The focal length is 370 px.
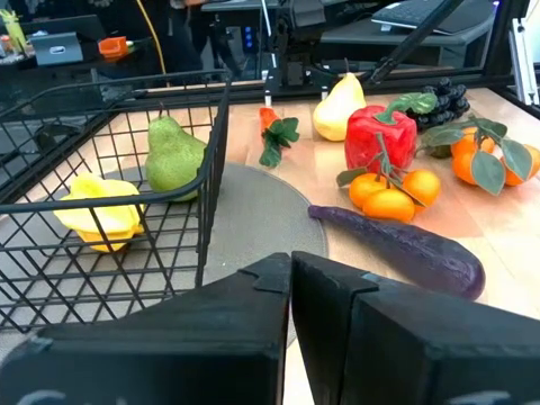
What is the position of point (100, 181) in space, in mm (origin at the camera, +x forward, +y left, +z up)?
(349, 165, 20)

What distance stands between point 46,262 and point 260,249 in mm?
201

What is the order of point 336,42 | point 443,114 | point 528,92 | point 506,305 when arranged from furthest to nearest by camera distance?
point 336,42, point 528,92, point 443,114, point 506,305

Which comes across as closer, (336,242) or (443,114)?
(336,242)

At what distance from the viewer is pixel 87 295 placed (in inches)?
11.78

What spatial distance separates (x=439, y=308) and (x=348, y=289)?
0.02 metres

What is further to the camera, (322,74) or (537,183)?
(322,74)

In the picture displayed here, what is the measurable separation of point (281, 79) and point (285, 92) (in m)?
0.03

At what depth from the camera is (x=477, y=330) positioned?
0.152 ft

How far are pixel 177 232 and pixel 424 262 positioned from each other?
0.23 m

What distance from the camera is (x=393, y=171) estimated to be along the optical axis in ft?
1.22

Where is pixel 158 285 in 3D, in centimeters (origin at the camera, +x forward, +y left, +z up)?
(30.6, 9.5, -7.0)

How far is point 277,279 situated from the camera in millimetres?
72

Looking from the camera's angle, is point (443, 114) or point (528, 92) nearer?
point (443, 114)

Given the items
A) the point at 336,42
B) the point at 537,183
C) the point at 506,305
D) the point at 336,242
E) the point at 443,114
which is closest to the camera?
the point at 506,305

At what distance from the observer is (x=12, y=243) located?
372 mm

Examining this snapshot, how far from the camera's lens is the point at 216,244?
347mm

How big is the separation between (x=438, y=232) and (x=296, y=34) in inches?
16.64

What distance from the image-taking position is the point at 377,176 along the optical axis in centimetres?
37.0

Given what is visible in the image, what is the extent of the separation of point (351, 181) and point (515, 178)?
16.8cm

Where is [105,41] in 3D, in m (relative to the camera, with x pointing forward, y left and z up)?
(2.039, 0.943, 0.923)

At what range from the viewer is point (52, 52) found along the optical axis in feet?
6.27

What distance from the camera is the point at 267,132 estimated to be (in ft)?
1.59
